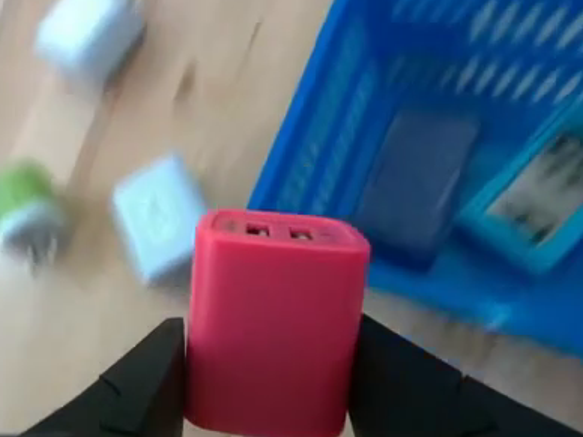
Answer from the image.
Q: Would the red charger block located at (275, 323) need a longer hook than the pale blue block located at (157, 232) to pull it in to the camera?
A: No.
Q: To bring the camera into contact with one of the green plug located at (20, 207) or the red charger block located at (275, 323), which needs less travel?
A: The red charger block.
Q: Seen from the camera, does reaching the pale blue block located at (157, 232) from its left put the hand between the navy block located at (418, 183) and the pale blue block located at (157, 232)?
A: No.
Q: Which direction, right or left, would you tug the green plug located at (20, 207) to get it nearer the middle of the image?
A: Right.
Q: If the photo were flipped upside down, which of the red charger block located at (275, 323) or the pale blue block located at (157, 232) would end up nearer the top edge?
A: The red charger block.
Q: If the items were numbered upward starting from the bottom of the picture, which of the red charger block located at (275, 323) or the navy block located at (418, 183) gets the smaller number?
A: The red charger block.
